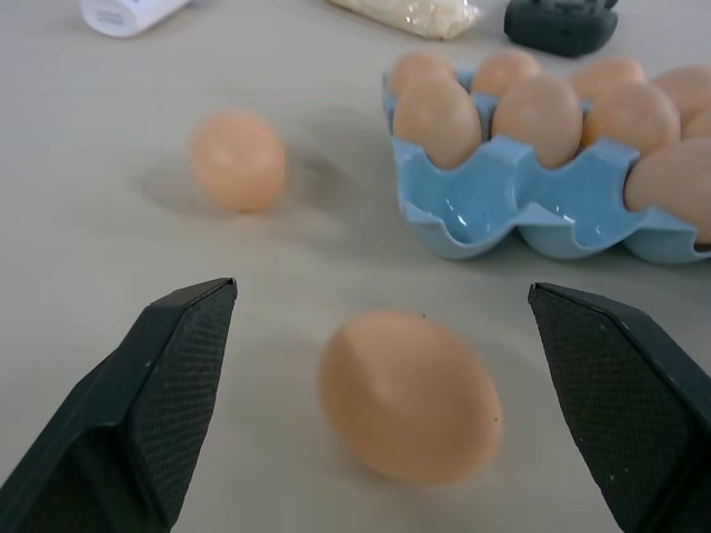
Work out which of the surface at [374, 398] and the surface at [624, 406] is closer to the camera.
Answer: The surface at [624, 406] is in front.
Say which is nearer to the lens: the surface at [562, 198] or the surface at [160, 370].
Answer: Closer: the surface at [160, 370]
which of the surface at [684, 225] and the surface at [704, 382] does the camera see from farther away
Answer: I'd go with the surface at [684, 225].
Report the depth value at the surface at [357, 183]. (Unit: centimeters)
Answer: It's 22.0 centimetres away.
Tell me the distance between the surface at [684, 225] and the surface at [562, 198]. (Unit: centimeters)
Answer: My estimate is 4.5 centimetres.
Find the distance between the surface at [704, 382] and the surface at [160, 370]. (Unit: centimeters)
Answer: They're about 7.8 centimetres apart.
